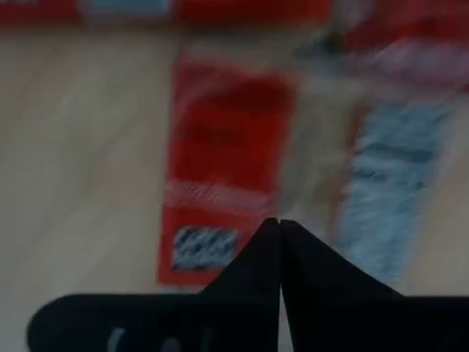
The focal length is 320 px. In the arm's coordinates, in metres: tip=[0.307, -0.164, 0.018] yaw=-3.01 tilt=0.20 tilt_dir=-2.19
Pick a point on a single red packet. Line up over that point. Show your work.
Single red packet: at (222, 186)
Where the gripper would land: (266, 208)
Offset right in the image ≈ -0.020 m
Offset up in the image ≈ 0.011 m
Image right, in the arm's axes = (cos(yaw), sin(yaw)) = (cos(-3.01), sin(-3.01)) = (-0.991, -0.131)
Image up, in the arm's axes = (-sin(yaw), cos(yaw)) = (0.131, -0.991)
Move = offset right × image right + offset up × image up = -0.020 × (-0.991, -0.131) + 0.011 × (0.131, -0.991) = (0.021, -0.008) m
Target = tip + move = (0.307, -0.164) + (0.021, -0.008) = (0.328, -0.172) m
Length of the move = √(0.021² + (-0.008)²) = 0.022 m
Lined up to begin with (within 0.02 m)? 0.022 ≥ 0.02, so no
